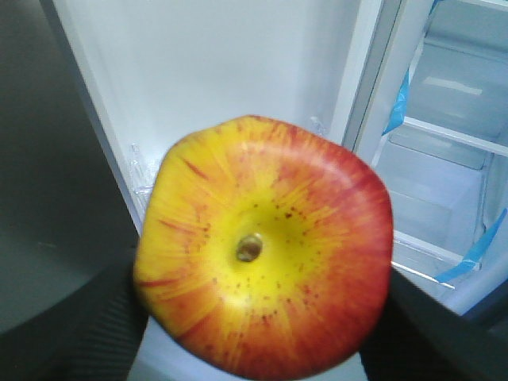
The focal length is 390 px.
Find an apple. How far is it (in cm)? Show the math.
Pixel: (262, 265)
Edge pixels: (146, 212), (387, 288)
Span in the image = sqrt((387 - 146)**2 + (288 - 212)**2) = 253 px
True span ~ 5.7 cm
Distance = focal length * true span / span in the image = 390 * 5.7 / 253 = 8.8 cm
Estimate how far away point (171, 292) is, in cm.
8.5
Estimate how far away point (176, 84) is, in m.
0.451
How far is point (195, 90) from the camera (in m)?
0.464
